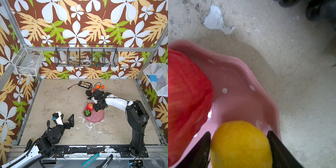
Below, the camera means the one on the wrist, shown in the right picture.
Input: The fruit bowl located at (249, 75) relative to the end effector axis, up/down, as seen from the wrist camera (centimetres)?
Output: 5.6 cm up
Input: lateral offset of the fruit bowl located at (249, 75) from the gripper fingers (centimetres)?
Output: 1.0 cm to the right
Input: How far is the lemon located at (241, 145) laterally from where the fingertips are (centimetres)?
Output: 0.2 cm to the right
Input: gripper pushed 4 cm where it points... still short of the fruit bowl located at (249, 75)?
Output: nope
